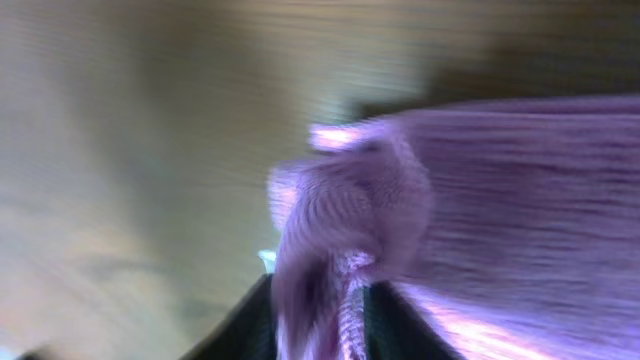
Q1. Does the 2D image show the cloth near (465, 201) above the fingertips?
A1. Yes.

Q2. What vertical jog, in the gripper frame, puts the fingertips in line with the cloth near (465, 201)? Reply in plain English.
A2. In the eye-in-hand camera, the up/down gap between the gripper's aim and the cloth near (465, 201) is 1.6 cm up.

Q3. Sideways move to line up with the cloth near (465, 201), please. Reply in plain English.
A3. The lateral shift required before the jaws line up with the cloth near (465, 201) is 5.3 cm right.

